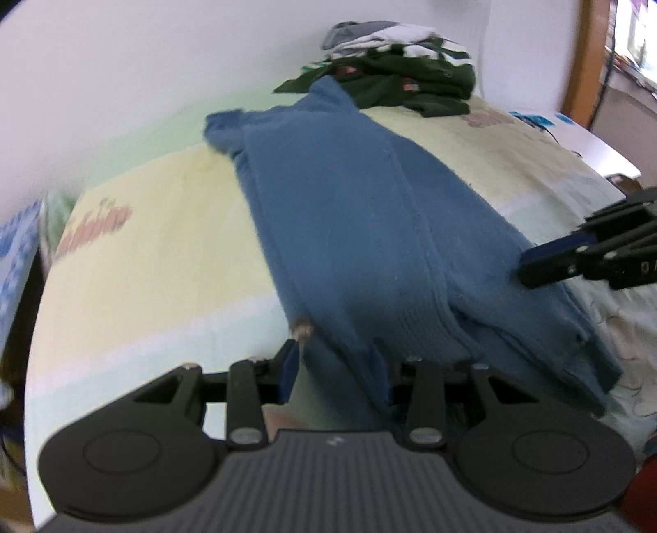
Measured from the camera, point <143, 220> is 27.4 cm away.
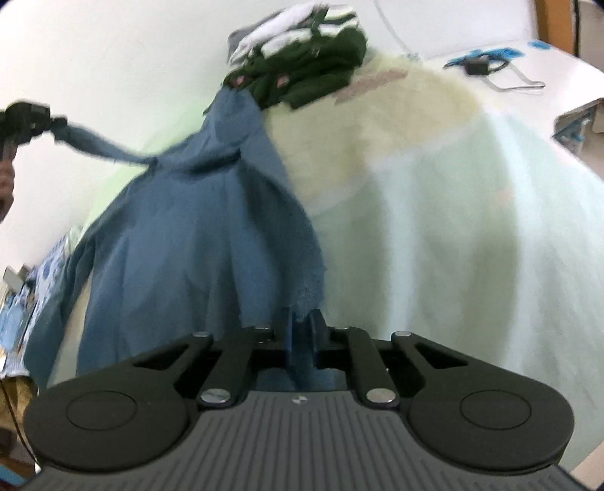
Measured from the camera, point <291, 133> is 33.0 cm away.
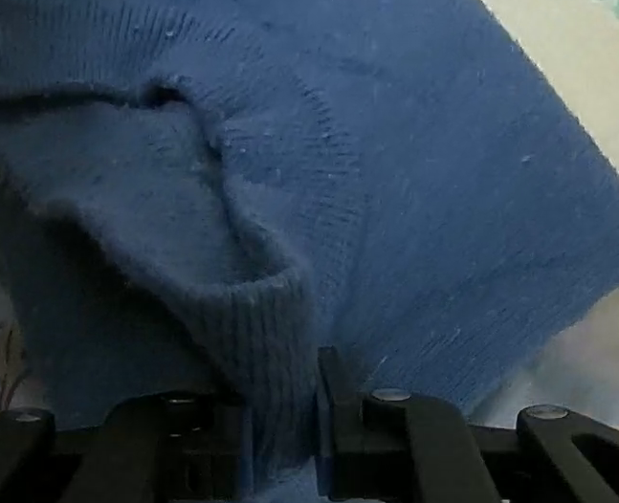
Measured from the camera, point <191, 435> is 10.1 cm away.
